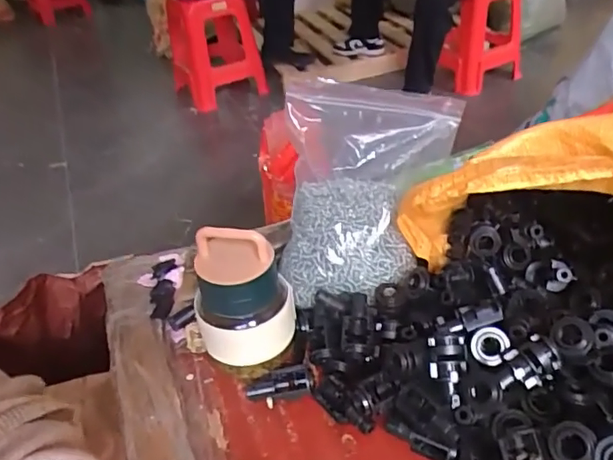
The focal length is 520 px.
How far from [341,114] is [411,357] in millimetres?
227

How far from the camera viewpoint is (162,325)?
1.587ft

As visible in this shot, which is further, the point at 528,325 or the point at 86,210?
the point at 86,210

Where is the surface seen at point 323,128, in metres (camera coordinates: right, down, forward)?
(0.016, -0.093, 0.485)

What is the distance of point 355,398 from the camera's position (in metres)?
0.380

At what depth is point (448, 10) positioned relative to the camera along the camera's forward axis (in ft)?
8.010

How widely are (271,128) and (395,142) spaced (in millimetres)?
453

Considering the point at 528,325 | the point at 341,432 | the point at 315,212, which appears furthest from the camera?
the point at 315,212

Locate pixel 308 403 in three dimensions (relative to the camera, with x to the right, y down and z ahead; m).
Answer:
(0.002, 0.140, 0.416)

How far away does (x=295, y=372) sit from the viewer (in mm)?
428

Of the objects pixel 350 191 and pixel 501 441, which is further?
pixel 350 191

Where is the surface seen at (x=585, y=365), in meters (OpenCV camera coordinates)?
(0.196, 0.096, 0.352)

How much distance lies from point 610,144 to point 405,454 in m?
0.268

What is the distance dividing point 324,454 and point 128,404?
0.162m

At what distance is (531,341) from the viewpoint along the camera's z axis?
0.345 meters

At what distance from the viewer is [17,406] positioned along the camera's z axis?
305mm

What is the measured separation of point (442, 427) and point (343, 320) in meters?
0.122

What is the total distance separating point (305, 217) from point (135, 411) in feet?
0.688

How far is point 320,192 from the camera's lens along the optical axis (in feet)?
1.621

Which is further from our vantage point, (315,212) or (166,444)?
(315,212)

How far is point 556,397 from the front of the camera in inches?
13.41

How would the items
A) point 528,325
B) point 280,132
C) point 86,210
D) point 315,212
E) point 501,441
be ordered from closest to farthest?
point 501,441 → point 528,325 → point 315,212 → point 280,132 → point 86,210

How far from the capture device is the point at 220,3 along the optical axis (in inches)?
102.72
